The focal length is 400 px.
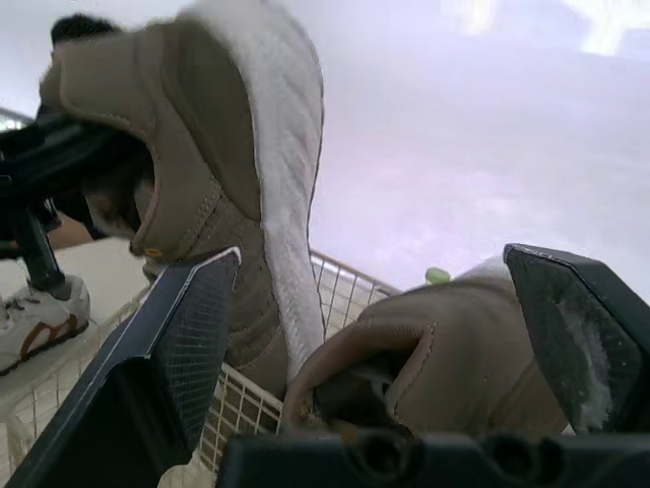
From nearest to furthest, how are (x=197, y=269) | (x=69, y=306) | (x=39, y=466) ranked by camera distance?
(x=39, y=466), (x=197, y=269), (x=69, y=306)

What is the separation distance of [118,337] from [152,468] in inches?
0.98

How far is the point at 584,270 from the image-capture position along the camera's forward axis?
2.93 inches

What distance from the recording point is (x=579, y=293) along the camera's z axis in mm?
71

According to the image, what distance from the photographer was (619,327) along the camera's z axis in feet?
0.202

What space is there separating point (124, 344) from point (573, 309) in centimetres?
7.8

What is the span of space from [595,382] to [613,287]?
17 mm

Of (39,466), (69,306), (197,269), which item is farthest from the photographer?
(69,306)

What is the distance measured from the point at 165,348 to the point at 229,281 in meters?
0.032

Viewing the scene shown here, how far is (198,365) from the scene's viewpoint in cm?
7.4

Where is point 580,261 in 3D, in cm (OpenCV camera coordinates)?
(5.1, 0.4, 7.8)

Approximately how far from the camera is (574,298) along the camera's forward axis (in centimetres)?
7.3

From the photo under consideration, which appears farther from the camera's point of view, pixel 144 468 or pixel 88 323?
pixel 88 323

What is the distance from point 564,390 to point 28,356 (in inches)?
19.28

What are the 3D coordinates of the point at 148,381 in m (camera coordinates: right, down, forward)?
(-0.027, 0.021, 0.060)

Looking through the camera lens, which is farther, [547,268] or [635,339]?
[547,268]

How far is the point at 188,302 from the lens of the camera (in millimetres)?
71

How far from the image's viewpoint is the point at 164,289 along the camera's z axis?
0.070 meters

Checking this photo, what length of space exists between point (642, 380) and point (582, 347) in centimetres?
1.2

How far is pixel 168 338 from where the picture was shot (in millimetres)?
65

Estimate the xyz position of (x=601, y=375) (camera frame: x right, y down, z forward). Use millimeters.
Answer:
(46, 22, 65)

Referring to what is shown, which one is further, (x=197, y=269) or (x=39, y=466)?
(x=197, y=269)

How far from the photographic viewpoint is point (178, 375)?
2.60 inches
